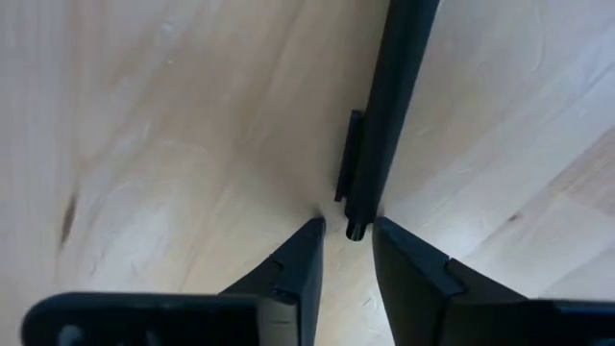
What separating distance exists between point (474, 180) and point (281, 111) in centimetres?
5.6

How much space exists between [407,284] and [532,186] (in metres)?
0.049

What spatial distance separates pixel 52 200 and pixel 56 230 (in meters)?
0.012

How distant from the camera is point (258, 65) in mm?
67

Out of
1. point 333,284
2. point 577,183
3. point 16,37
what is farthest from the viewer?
point 333,284

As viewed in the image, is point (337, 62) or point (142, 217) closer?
point (337, 62)

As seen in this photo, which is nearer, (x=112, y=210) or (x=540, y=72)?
(x=540, y=72)

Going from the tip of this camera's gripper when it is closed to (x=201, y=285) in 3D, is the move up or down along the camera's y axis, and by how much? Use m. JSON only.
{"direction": "down", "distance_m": 0.021}

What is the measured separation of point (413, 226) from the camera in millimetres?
97

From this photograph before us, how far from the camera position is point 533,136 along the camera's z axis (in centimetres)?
7.9

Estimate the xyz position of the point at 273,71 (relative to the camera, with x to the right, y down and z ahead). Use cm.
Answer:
(-0.8, -2.3, 6.8)

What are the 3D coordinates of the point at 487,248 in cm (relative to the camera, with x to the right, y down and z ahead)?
(5.9, 2.4, 10.2)

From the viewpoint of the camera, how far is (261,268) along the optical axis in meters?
0.067

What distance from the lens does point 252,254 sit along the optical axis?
103mm

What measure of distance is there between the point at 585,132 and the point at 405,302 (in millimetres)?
63

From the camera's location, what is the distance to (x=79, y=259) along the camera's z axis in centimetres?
10.3

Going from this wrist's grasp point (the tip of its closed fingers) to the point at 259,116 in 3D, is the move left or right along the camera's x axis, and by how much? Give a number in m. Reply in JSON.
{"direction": "left", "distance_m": 0.022}

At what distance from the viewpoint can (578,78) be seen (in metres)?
0.071

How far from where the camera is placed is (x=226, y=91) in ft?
0.234

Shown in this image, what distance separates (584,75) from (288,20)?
69 mm

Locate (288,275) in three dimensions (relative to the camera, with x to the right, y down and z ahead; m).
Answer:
(-0.004, 0.021, 0.064)

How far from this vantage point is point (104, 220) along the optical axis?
0.095m

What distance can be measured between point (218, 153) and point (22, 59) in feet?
0.151

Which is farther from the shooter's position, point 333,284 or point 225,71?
point 333,284

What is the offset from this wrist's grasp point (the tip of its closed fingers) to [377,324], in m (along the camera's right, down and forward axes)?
(0.017, 0.042, 0.017)

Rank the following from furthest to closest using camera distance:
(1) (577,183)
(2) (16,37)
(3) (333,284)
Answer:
(3) (333,284), (1) (577,183), (2) (16,37)

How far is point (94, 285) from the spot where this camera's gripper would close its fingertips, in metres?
0.090
